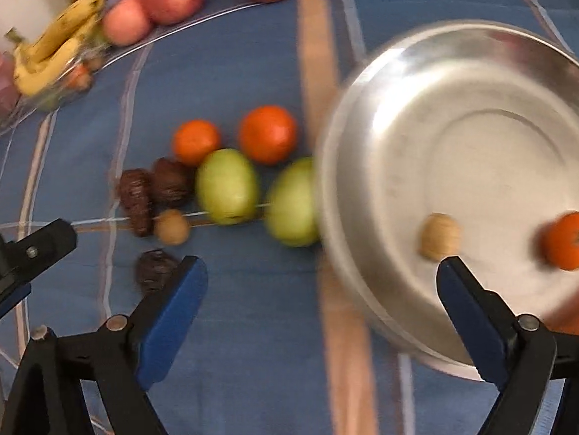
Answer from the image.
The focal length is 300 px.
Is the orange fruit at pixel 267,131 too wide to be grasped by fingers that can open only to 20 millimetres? Yes
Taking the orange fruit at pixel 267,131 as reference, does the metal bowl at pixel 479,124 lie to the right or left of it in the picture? Right
